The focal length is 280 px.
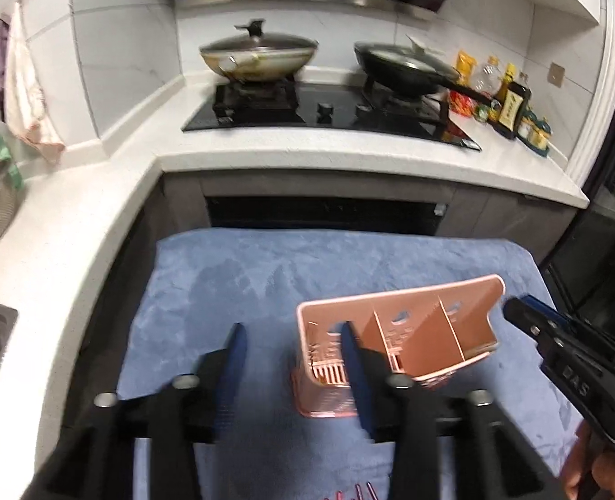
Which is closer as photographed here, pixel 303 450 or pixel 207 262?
pixel 303 450

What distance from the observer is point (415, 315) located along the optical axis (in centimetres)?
22.7

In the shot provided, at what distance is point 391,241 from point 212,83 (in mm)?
883

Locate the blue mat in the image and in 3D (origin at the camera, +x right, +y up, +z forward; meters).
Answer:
(246,279), at (-0.081, -0.040, 0.366)

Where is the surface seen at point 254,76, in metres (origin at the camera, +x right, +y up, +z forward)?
(-0.125, 0.429, 0.582)

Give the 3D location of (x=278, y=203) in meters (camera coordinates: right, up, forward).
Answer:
(-0.064, 0.105, 0.615)

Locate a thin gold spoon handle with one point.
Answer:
(313, 351)

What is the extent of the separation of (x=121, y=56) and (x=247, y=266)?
61.4cm

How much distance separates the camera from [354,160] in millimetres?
527

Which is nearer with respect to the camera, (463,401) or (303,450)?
(463,401)

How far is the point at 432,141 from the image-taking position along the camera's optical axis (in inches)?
23.71

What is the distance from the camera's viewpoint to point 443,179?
57.5 cm

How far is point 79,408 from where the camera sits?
23.2 centimetres

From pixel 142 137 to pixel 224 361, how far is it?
2.159 feet

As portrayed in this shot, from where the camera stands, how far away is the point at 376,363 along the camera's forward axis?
0.092 metres

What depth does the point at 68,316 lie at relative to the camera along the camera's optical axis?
0.772 ft

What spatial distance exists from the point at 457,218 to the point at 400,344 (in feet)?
1.779

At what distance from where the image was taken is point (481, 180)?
56.0 centimetres

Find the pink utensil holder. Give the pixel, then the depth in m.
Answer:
[427, 324], 0.232 m

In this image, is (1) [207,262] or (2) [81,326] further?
(1) [207,262]
